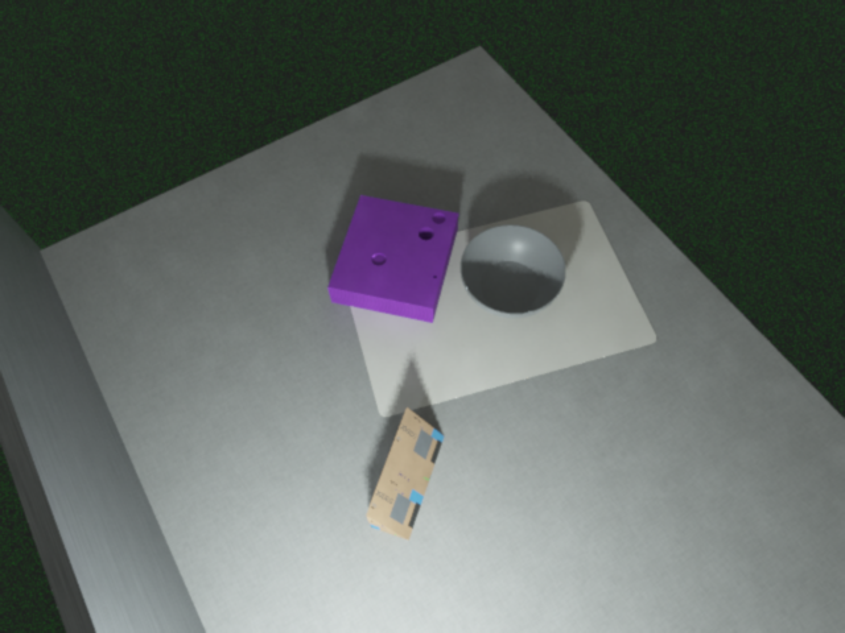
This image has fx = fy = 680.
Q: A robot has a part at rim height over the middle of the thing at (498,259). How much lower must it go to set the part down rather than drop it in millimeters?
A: 50 mm
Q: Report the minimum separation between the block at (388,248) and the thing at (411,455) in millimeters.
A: 160 mm
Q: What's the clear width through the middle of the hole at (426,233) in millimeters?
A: 24 mm
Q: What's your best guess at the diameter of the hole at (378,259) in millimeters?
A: 22 mm
